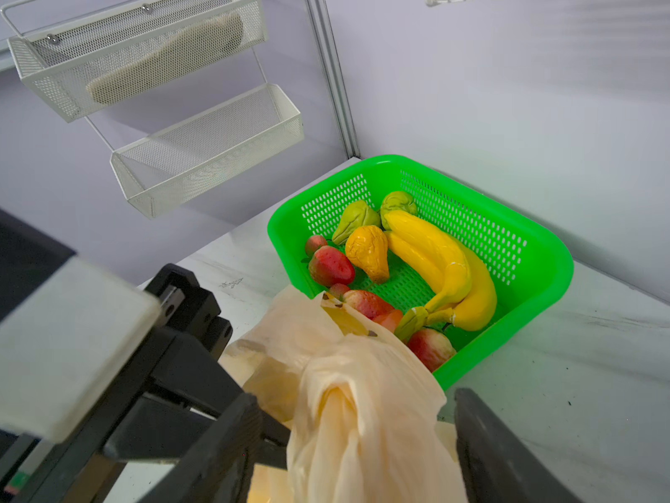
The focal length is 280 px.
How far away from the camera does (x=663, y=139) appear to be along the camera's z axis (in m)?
0.248

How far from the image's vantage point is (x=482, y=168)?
17.53 inches

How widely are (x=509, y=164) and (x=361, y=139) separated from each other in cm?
42.0

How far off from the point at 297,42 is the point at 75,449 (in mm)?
710

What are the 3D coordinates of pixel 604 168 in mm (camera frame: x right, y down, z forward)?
(306, -88, 299)

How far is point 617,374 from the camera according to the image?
10.56 inches

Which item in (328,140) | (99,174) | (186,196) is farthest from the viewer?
(328,140)

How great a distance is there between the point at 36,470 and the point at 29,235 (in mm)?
90

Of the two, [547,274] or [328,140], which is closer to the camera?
[547,274]

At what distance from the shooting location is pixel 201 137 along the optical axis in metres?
0.586

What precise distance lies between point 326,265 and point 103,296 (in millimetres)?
365

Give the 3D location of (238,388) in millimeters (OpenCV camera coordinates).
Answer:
(-44, 59, 133)

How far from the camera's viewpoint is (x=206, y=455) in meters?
0.068

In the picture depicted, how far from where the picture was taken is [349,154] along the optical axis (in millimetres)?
787

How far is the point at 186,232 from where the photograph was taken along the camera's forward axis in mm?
691

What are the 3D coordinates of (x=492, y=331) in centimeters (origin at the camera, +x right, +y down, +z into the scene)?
(13.7, 6.5, 23.9)

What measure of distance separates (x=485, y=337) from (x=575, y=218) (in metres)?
0.247

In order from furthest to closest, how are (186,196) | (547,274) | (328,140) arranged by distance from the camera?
(328,140), (186,196), (547,274)

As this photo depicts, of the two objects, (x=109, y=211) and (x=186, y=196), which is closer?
(x=186, y=196)

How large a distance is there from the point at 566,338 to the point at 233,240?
61.3 cm

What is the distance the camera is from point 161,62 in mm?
423

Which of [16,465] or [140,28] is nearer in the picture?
[16,465]

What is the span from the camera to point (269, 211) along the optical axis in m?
0.694
